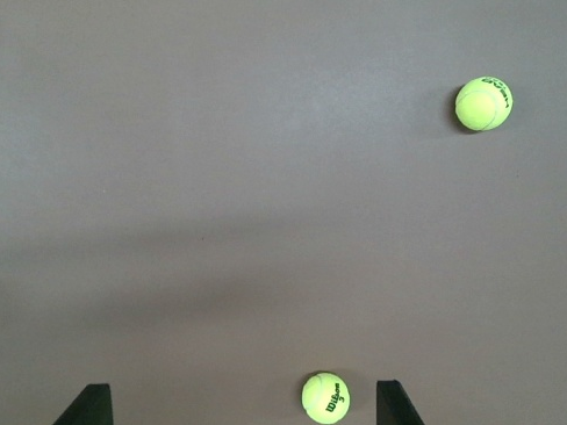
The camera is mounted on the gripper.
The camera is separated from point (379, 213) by 633 mm.
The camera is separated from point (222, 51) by 603 mm.
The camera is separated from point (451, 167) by 624 mm.
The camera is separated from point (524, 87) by 609 mm.
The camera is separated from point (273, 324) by 656 mm.
